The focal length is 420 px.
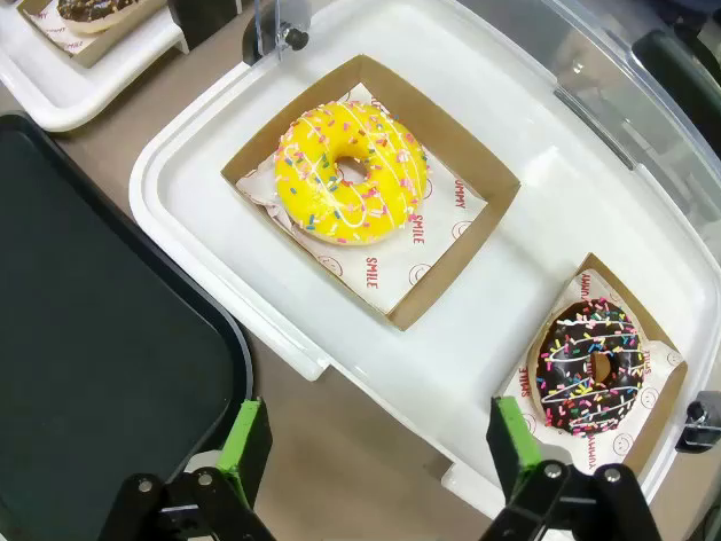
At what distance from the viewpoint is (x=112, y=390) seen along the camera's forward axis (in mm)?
227

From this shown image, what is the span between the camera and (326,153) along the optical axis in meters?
0.23

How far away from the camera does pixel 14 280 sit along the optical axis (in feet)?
0.75

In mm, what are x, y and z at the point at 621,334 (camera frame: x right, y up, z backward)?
(175, -42, -236)

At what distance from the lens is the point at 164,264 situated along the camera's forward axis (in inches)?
9.40

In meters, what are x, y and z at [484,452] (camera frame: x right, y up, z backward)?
(0.080, -0.118, -0.243)

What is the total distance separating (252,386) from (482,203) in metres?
0.19

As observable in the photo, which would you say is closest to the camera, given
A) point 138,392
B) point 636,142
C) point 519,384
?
point 138,392

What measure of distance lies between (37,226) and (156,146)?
0.382 ft

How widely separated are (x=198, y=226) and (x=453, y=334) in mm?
177

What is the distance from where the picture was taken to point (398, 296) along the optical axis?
257 mm

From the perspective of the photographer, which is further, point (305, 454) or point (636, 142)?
point (636, 142)

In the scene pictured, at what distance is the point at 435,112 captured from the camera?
262 mm

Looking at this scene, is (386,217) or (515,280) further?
(515,280)

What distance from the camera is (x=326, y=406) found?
24.5 centimetres

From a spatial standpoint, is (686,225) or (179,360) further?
(686,225)

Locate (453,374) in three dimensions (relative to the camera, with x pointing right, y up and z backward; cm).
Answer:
(5.9, -6.6, -25.4)

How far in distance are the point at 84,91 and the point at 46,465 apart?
0.28m

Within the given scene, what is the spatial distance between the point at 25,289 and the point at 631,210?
48.9 centimetres

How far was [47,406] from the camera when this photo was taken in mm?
217

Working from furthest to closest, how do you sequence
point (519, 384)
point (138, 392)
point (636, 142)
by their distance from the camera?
point (636, 142) → point (519, 384) → point (138, 392)

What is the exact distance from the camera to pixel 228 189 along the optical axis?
0.843 ft

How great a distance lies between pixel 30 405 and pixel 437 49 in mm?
416
